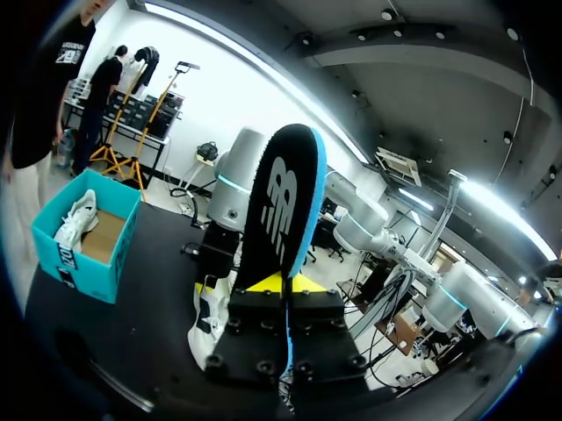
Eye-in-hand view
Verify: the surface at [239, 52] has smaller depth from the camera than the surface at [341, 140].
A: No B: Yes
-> B
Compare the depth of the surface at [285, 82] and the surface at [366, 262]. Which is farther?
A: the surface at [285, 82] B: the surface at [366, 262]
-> B
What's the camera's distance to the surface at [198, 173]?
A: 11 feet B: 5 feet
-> A
